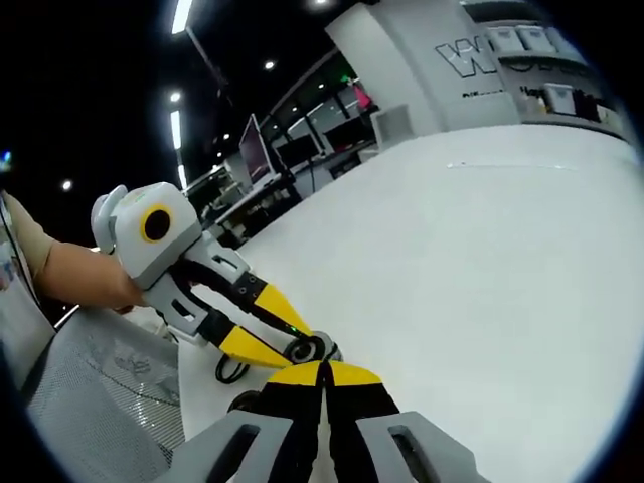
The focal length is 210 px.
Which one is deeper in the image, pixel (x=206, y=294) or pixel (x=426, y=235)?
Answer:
pixel (x=206, y=294)
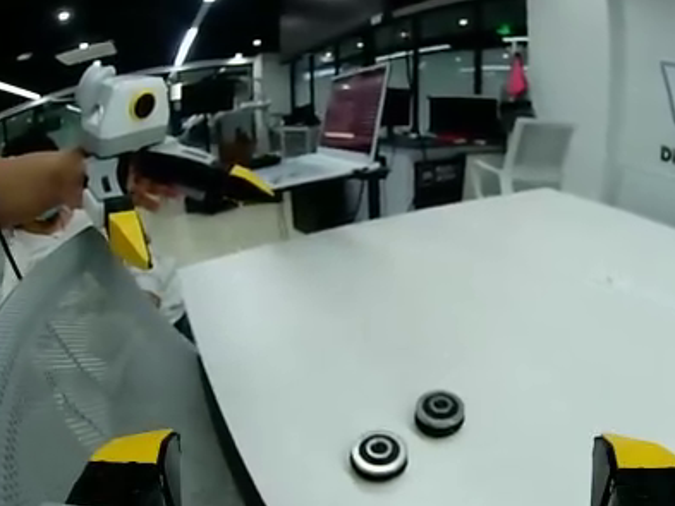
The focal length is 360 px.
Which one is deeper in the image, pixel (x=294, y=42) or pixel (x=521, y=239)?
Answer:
pixel (x=294, y=42)
